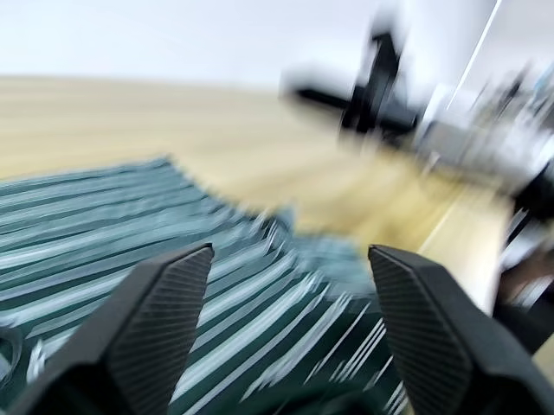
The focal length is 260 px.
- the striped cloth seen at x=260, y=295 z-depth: 23.7 cm
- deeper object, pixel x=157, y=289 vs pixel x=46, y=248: pixel x=46, y=248
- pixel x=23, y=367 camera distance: 15.7 cm
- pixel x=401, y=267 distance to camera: 7.4 cm
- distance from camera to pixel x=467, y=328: 5.3 cm
